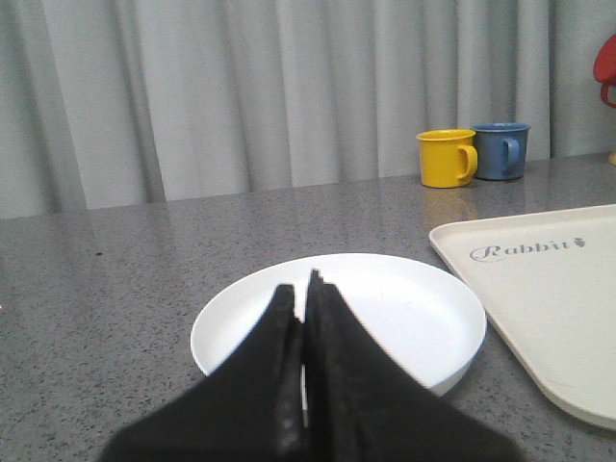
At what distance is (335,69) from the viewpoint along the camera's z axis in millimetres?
700

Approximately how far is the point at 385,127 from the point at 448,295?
0.424 m

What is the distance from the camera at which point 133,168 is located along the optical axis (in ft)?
2.347

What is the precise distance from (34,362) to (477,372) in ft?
0.954

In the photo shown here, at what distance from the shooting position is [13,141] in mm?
689

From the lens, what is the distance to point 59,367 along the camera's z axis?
317 millimetres

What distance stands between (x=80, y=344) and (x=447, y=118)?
1.919 feet

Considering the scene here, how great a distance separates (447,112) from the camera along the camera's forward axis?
2.367ft

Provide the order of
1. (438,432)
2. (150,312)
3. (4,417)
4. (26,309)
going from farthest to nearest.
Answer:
(26,309) > (150,312) > (4,417) > (438,432)

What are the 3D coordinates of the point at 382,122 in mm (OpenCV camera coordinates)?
(111, -131, 712)

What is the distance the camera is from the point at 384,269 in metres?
0.380

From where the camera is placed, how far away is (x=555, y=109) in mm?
731

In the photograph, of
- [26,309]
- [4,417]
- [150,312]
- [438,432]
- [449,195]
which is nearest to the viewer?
[438,432]

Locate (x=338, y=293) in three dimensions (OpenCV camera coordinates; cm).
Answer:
(0.7, 2.0, 11.3)

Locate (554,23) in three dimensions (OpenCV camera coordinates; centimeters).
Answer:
(36.2, -27.4, 70.0)

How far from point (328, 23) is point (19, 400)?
587mm

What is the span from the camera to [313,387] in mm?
96

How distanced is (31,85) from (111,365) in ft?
1.801

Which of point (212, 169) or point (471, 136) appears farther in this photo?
point (212, 169)

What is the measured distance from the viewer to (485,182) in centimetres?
63.9

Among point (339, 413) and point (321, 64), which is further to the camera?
point (321, 64)

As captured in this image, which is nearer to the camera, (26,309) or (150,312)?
(150,312)

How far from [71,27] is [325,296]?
690 millimetres
